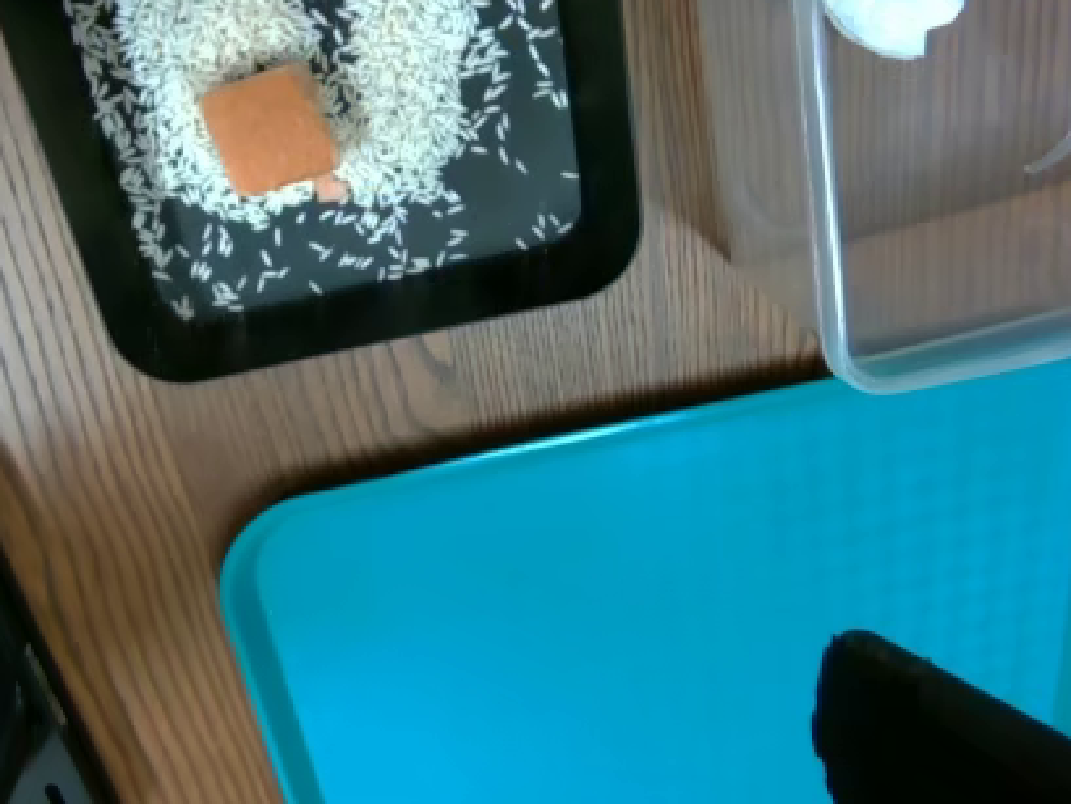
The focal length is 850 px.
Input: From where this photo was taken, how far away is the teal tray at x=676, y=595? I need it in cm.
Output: roughly 39.8 cm
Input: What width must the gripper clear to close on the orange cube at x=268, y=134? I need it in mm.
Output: roughly 35 mm
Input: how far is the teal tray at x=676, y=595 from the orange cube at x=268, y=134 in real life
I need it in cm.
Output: roughly 27.7 cm
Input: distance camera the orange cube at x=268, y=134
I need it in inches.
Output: roughly 11.1 in
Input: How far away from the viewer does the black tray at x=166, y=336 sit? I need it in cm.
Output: roughly 32.3 cm
